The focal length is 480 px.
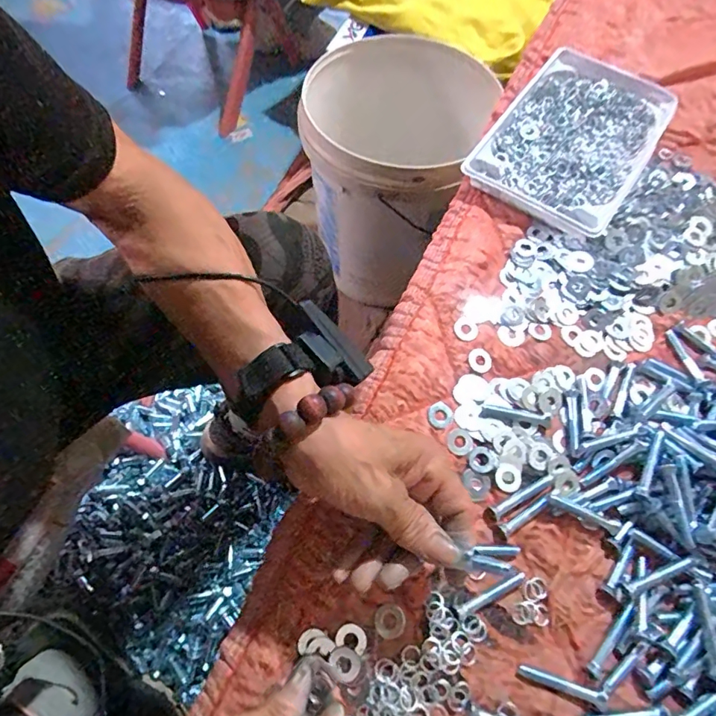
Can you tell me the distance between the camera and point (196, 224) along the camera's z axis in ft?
1.131

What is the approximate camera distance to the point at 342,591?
1.114ft

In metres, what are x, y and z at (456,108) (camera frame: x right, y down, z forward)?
(0.162, -0.410, 0.788)

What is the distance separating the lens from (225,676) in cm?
33.3

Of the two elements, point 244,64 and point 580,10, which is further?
point 244,64

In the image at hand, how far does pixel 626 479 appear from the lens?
374 millimetres

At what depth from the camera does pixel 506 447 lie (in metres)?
0.388

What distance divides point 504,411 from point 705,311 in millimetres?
215

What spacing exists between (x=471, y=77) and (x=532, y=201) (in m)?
0.389

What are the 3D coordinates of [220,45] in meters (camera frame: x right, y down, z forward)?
(-0.329, -0.746, 1.146)

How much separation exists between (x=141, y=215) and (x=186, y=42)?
1.092 m

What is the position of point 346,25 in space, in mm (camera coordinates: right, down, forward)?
(-21, -591, 853)

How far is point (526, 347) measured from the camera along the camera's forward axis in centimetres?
42.9

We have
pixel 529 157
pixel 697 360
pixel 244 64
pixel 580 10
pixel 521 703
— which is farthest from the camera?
pixel 244 64

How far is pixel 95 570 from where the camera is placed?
0.661 meters

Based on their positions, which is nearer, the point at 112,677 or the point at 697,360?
the point at 697,360

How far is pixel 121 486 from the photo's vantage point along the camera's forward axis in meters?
0.740

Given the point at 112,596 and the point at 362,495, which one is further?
the point at 112,596

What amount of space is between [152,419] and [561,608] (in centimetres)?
70.8

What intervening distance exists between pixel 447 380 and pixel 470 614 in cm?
17.8

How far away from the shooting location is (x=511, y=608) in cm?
34.2

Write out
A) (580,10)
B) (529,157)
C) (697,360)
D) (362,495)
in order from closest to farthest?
(362,495)
(697,360)
(529,157)
(580,10)

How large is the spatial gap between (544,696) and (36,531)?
0.501 metres
